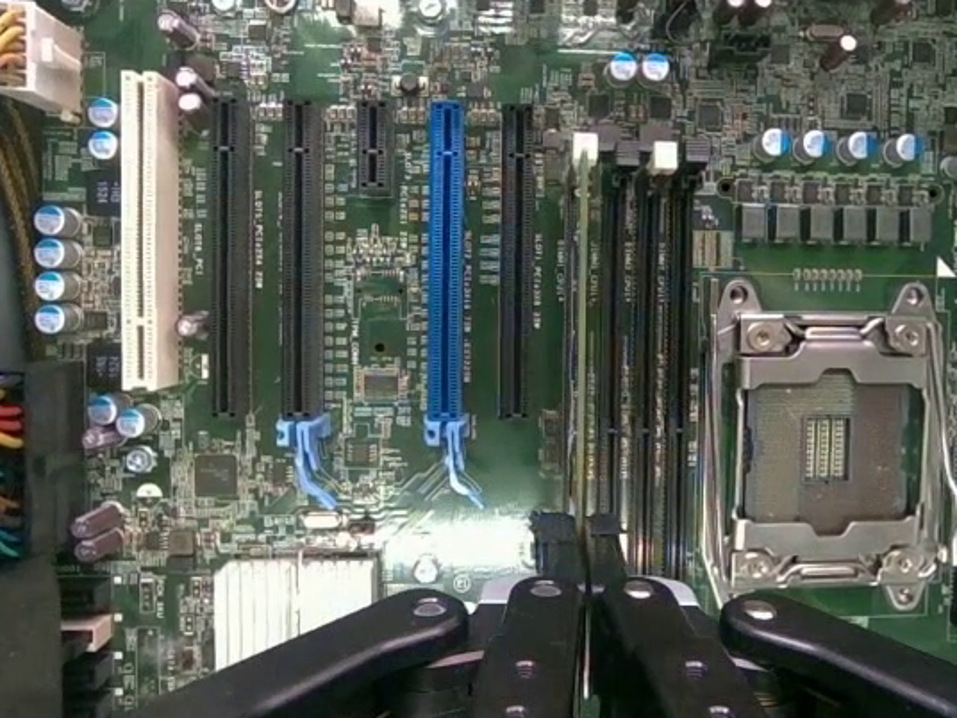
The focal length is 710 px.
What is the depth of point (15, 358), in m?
0.19
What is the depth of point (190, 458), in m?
0.20
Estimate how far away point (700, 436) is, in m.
0.21
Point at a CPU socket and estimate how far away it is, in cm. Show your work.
Pixel: (829, 474)
Endpoints: (832, 584), (835, 312)
Size in the image = √((835 - 832)² + (584 - 312)²) = 272 px
Real size ≈ 8.3 cm
Distance = focal length · real size / size in the image = 710 · 8.3 / 272 = 21.7 cm
